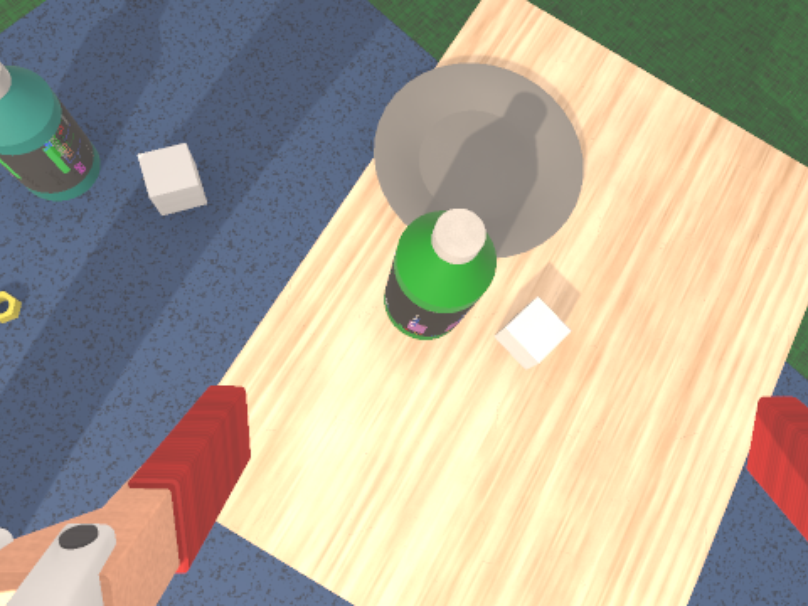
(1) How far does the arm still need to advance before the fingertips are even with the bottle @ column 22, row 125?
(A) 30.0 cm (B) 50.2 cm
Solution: (A) 30.0 cm
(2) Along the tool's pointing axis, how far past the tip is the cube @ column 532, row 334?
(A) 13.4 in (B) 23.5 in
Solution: (A) 13.4 in
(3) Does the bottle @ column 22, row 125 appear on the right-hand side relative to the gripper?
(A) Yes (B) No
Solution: (B) No
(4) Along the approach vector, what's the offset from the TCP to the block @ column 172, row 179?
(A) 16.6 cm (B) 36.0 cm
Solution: (B) 36.0 cm
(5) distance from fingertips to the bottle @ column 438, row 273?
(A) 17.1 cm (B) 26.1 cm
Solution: (B) 26.1 cm
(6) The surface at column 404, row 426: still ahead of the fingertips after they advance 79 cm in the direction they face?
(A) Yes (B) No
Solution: (B) No
